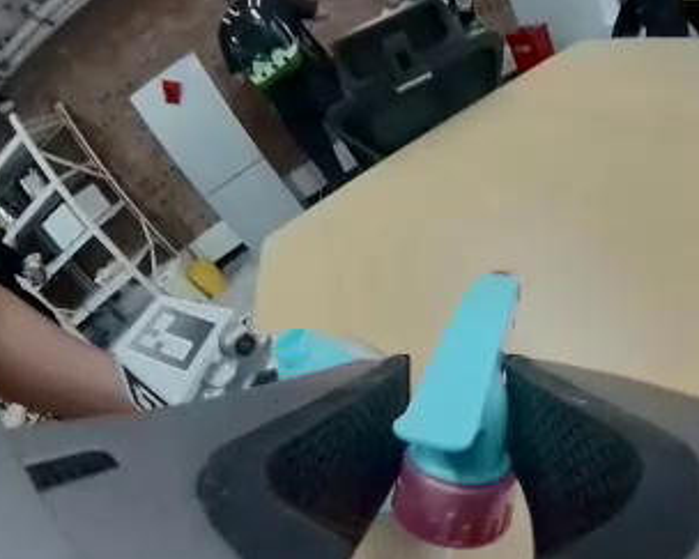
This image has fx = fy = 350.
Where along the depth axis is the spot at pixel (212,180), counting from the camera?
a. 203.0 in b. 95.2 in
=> b
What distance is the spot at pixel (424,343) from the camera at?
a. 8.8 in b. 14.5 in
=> b
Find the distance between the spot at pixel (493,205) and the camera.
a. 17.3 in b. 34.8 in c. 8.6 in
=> a
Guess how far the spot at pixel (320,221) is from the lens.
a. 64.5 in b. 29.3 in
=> b
